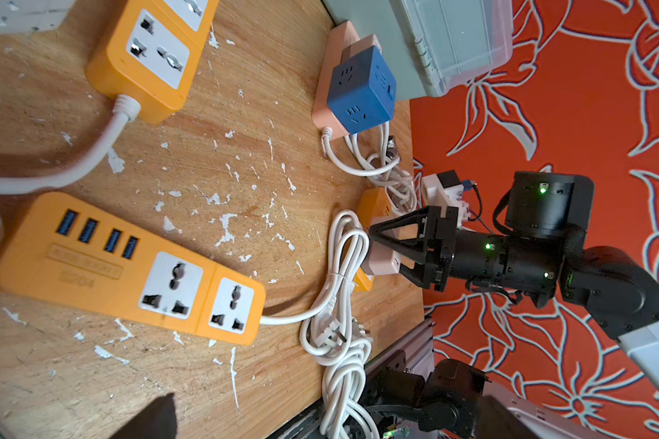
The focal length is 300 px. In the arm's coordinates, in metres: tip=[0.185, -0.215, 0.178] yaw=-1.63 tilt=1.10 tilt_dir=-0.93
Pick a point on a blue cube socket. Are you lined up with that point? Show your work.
Blue cube socket: at (362, 90)
Where the gripper would land if lowered vertically: (102, 350)
Gap right in the image ≈ 0.194 m
Gap up in the image ≈ 0.233 m
Image right, in the arm's axes = (cos(yaw), sin(yaw)) = (cos(-1.63), sin(-1.63)) = (-0.059, -0.998)
Image up, in the arm's axes = (-sin(yaw), cos(yaw)) = (0.998, -0.059)
Move = gap right × image right + gap up × image up = 0.194 × (-0.059, -0.998) + 0.233 × (0.998, -0.059) = (0.221, -0.207) m
Target = tip + move = (0.185, -0.215) + (0.221, -0.207) = (0.406, -0.422) m
Length of the move = √(0.221² + (-0.207)²) = 0.303 m
Lined up (within 0.02 m)? 0.303 ≥ 0.02, so no
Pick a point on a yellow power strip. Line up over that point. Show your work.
Yellow power strip: at (76, 257)
Where the gripper would land if lowered vertically: (102, 350)
Gap right in the image ≈ -0.023 m
Gap up in the image ≈ 0.051 m
Image right, in the arm's axes = (cos(yaw), sin(yaw)) = (cos(-1.63), sin(-1.63)) = (-0.059, -0.998)
Image up, in the arm's axes = (-sin(yaw), cos(yaw)) = (0.998, -0.059)
Move = gap right × image right + gap up × image up = -0.023 × (-0.059, -0.998) + 0.051 × (0.998, -0.059) = (0.052, 0.020) m
Target = tip + move = (0.185, -0.215) + (0.052, 0.020) = (0.237, -0.195) m
Length of the move = √(0.052² + 0.020²) = 0.056 m
Lined up before the move (within 0.02 m)? 0.056 ≥ 0.02, so no
